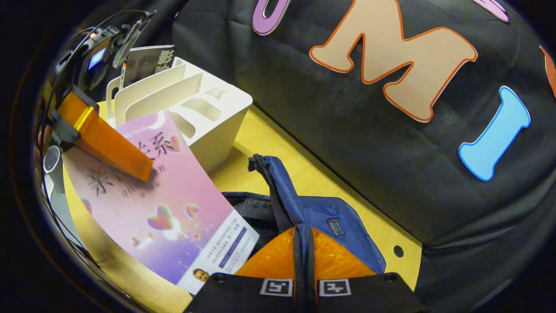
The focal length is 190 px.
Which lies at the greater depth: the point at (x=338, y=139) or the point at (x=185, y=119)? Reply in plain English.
Of the two, the point at (x=338, y=139) and the point at (x=185, y=119), the farther is the point at (x=338, y=139).
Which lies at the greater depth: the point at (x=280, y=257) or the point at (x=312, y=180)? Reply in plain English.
Of the two, the point at (x=280, y=257) and the point at (x=312, y=180), the farther is the point at (x=312, y=180).
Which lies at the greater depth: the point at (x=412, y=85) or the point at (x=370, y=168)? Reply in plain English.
Of the two, the point at (x=412, y=85) and the point at (x=370, y=168), the farther is the point at (x=370, y=168).
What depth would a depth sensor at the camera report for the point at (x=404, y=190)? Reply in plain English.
By my estimate, the point at (x=404, y=190) is 45.1 cm from the camera.
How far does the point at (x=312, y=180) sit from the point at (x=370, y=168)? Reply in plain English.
The vector from the point at (x=370, y=168) to the point at (x=312, y=180) has a length of 19.2 cm.
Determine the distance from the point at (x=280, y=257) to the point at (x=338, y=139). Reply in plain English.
The 3D distance between the point at (x=280, y=257) and the point at (x=338, y=139) comes to 48.6 cm.
